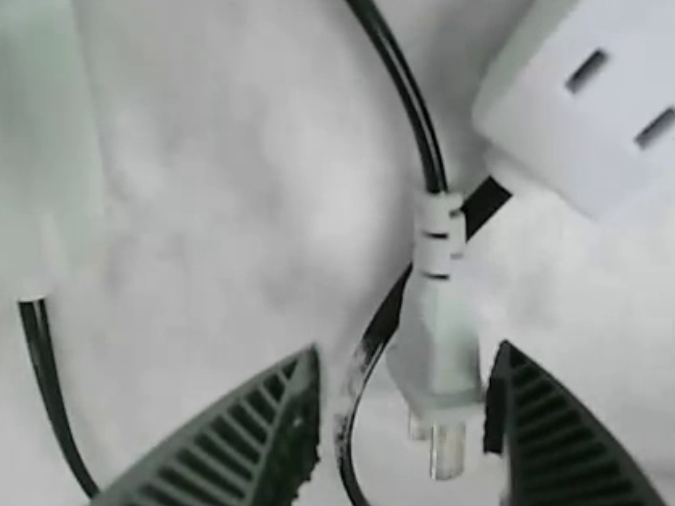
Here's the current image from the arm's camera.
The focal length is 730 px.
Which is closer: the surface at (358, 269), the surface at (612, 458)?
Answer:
The surface at (612, 458) is closer to the camera.
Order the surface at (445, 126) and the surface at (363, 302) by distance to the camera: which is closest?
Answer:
The surface at (445, 126) is in front.
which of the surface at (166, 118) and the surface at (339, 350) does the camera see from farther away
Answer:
The surface at (339, 350) is further.
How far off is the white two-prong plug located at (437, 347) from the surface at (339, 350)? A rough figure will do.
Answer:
~43 mm
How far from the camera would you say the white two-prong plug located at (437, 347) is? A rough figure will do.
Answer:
I'd estimate 131 mm.
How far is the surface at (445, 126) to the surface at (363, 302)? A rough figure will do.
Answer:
Roughly 45 mm in a straight line.
